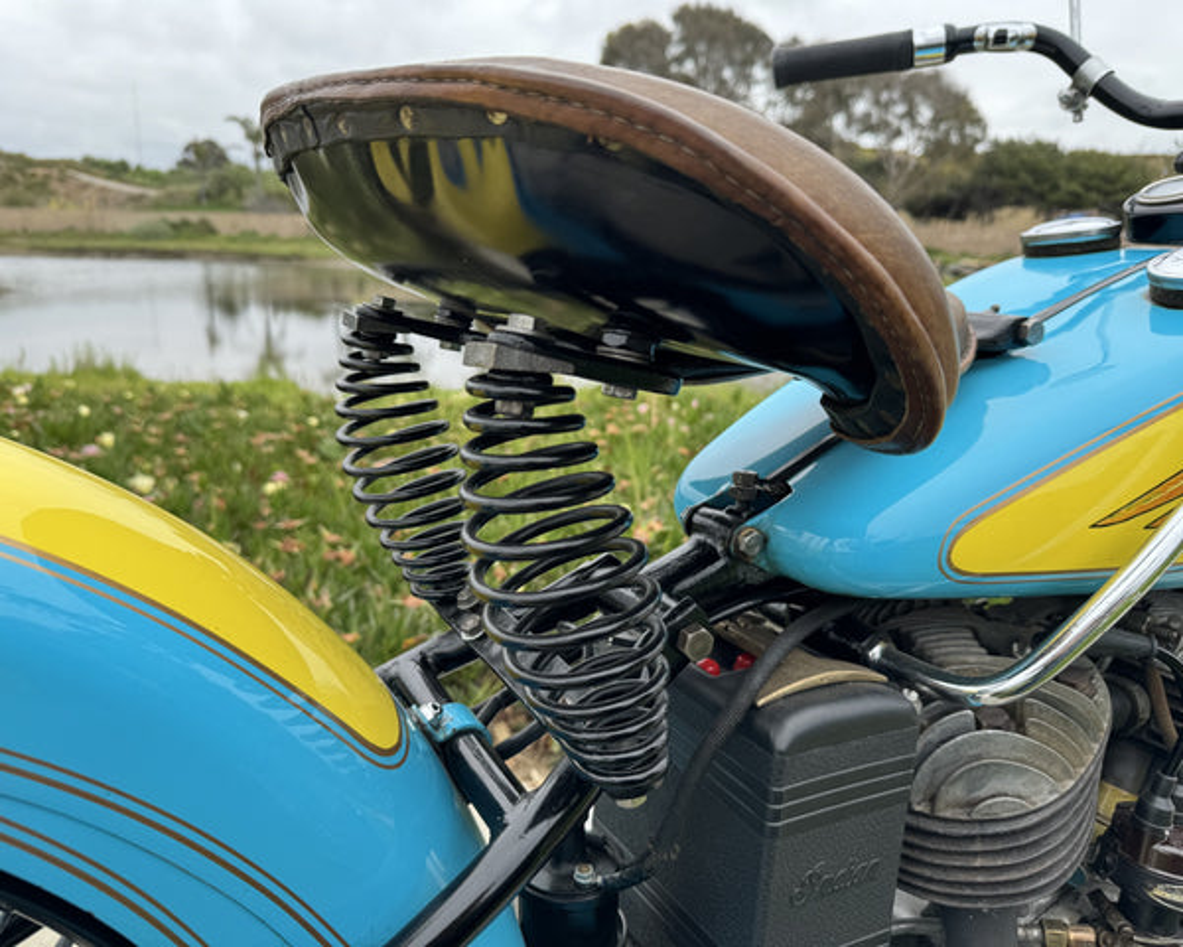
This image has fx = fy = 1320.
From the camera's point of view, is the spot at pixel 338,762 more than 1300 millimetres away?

No

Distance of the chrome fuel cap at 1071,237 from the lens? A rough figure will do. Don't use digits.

Eight hundred sixty-seven millimetres

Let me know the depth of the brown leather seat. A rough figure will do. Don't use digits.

Five hundred twenty-eight millimetres

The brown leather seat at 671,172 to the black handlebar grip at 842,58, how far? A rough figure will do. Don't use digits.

Four hundred twenty-one millimetres

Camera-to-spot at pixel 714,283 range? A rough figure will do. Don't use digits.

Five hundred sixty-nine millimetres

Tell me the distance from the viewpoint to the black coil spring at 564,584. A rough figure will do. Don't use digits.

Six hundred sixty-five millimetres

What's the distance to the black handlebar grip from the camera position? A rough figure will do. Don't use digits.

Eight hundred ninety-two millimetres

